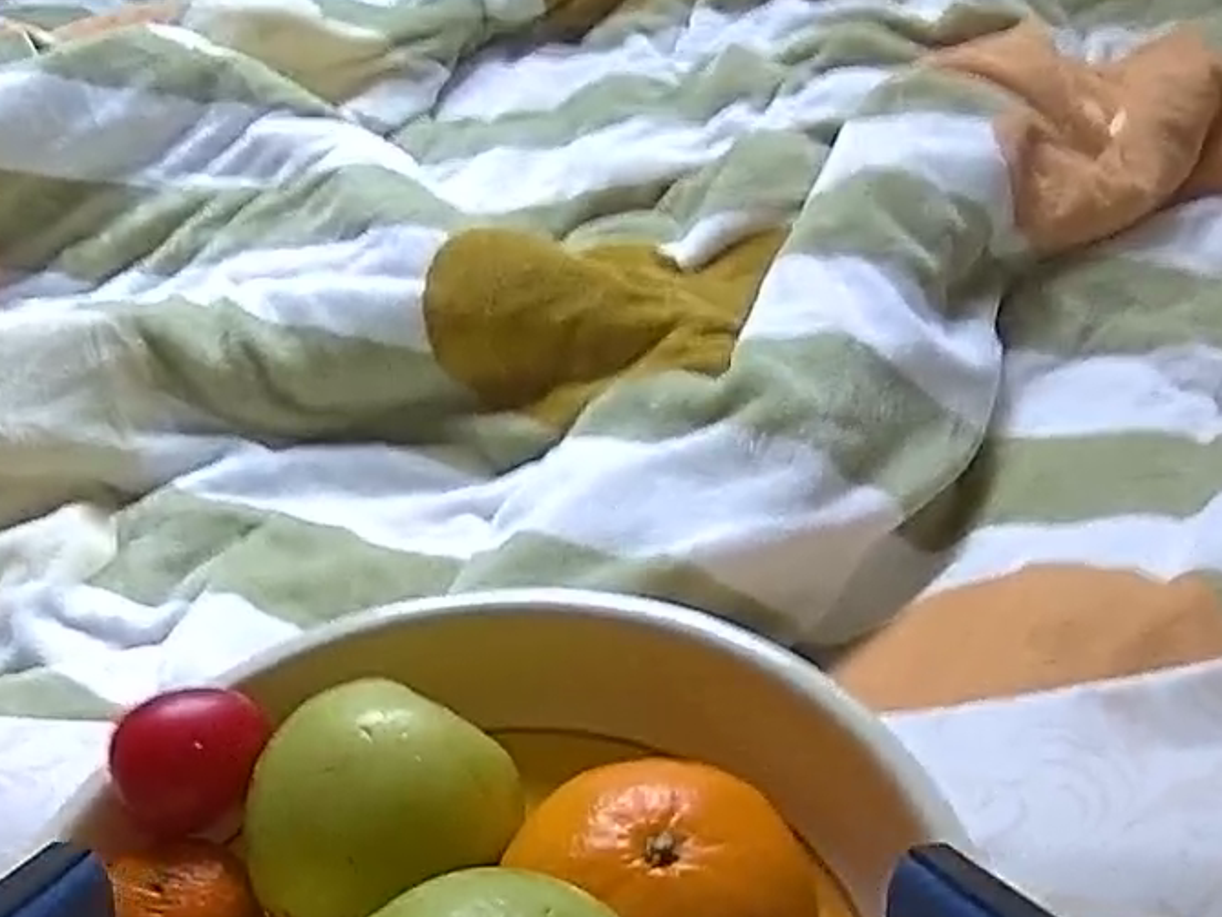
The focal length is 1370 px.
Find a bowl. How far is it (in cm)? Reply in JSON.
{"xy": [567, 674], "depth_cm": 28.5}
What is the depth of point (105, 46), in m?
0.83
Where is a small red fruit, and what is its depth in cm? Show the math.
Position in the image: (181, 757)
Endpoints: (189, 689), (189, 832)
Span in pixels = 832 − 689 = 143 px
Actual span ≈ 2.8 cm
Depth = focal length × actual span ÷ span in pixels = 1370 × 2.8 ÷ 143 = 26.8 cm
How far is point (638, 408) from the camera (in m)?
0.56
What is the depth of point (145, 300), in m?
0.72
